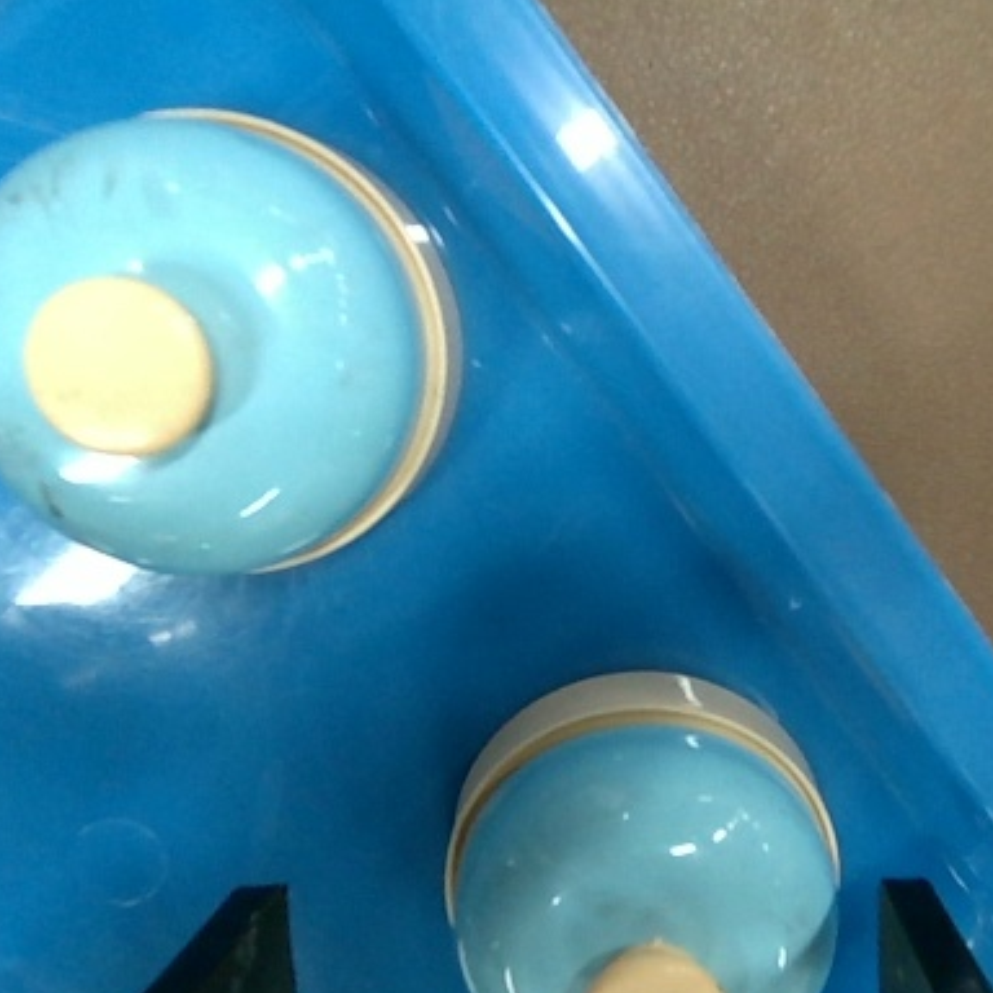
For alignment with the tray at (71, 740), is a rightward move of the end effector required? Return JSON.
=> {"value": false}
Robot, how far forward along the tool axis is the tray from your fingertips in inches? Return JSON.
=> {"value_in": 0.2}
